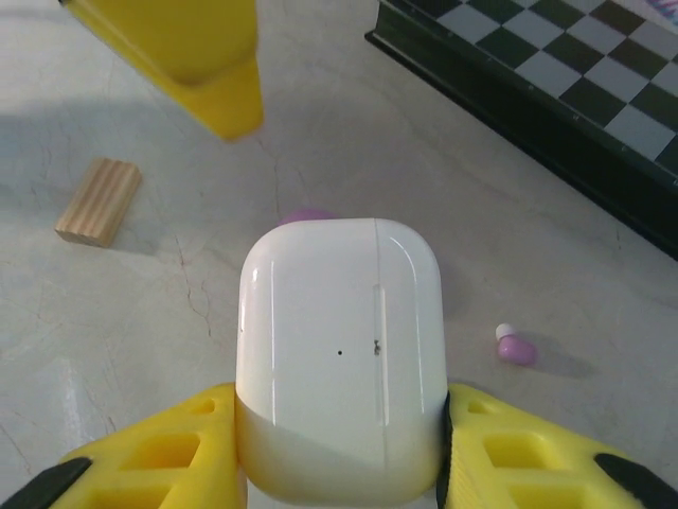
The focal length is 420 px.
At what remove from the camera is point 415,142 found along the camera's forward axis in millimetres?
331

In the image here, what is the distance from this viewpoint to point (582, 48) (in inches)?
13.48

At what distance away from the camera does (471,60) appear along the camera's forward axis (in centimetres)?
32.5

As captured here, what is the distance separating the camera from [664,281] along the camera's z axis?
0.949 ft

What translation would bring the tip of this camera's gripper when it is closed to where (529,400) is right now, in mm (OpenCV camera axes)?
(113, 49, 149)

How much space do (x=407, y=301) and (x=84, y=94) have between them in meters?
0.350

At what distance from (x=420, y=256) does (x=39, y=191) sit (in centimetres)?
29.5

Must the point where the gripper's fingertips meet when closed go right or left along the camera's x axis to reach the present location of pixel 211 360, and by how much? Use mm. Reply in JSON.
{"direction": "left", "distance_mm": 72}

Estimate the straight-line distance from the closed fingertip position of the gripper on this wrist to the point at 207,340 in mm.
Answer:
169

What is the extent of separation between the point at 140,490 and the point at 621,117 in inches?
14.62

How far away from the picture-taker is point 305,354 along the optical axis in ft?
0.261

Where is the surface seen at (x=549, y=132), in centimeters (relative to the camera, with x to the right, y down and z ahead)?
(16.4, -9.4, 31.4)

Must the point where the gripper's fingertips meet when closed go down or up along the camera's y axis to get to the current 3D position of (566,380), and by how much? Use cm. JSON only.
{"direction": "down", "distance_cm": 4.0}

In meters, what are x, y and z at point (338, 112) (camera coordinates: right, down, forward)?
(0.004, -0.117, 0.339)

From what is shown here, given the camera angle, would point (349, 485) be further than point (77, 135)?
No

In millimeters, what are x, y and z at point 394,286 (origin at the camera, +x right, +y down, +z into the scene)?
(12, 6, 83)

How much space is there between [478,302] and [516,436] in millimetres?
210

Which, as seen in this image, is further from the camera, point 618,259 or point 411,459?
point 618,259

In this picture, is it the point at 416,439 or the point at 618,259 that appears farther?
the point at 618,259

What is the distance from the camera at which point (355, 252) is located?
0.085m

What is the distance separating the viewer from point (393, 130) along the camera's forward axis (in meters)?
0.335

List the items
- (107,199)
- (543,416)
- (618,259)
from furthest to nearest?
(618,259) > (107,199) > (543,416)

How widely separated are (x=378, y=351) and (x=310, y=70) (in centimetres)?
33.6

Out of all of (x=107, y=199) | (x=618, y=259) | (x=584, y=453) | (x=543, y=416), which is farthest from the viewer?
(x=618, y=259)

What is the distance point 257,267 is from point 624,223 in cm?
32.4

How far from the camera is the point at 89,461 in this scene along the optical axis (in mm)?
62

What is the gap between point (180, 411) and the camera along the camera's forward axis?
79 mm
